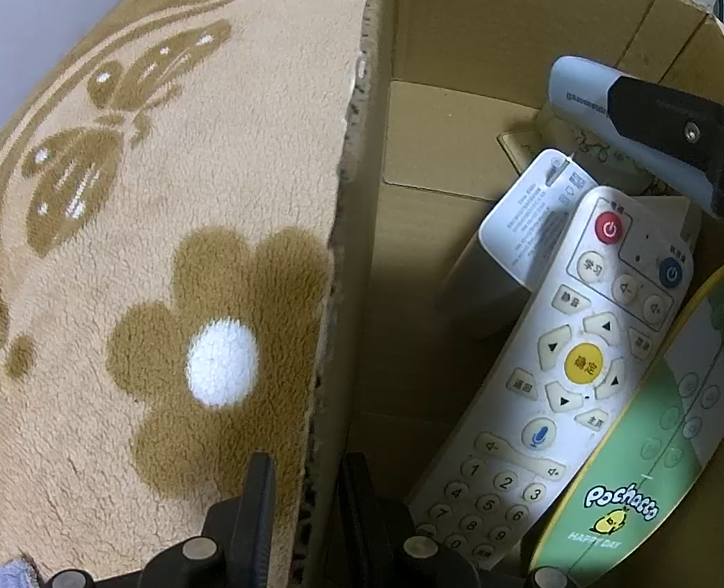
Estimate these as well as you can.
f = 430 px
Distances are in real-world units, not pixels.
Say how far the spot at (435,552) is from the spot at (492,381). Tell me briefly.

Roughly 4.8 cm in a straight line.

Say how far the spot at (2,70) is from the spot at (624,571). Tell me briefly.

Roughly 54.4 cm in a straight line.

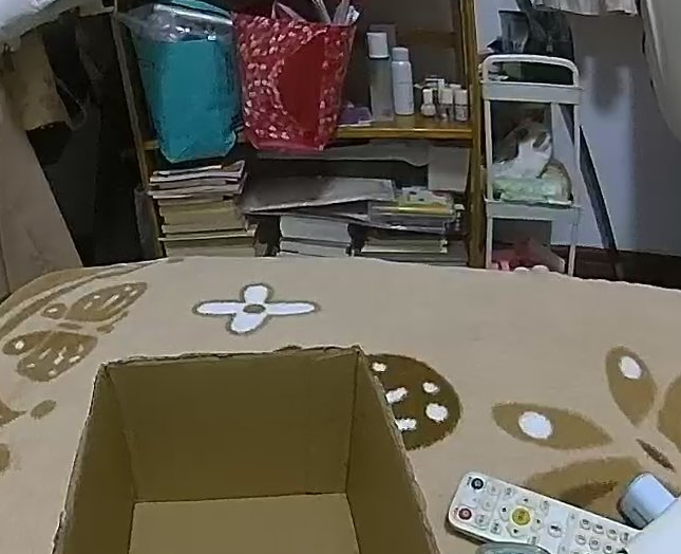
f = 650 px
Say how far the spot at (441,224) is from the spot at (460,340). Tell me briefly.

Roughly 80.5 cm in a straight line.

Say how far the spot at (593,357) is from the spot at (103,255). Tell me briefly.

Roughly 112.6 cm in a straight line.

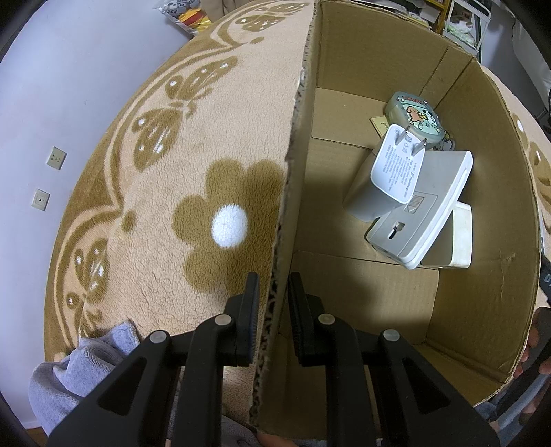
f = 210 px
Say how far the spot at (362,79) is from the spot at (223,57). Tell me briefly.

Roughly 20.7 cm in a straight line.

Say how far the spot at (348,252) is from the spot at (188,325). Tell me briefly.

Roughly 14.6 cm in a straight line.

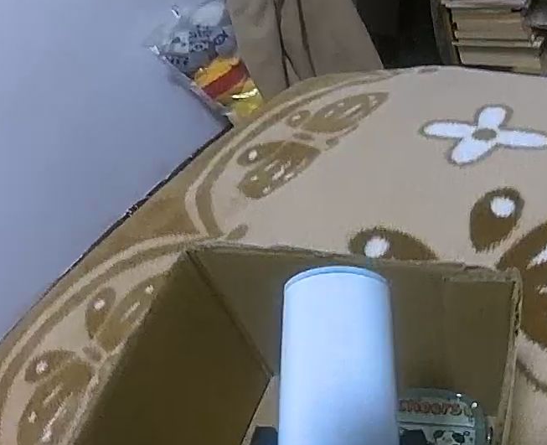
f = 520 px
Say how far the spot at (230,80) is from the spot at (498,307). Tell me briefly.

Roughly 113.7 cm in a straight line.

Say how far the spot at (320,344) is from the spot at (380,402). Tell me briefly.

Roughly 1.8 cm in a straight line.

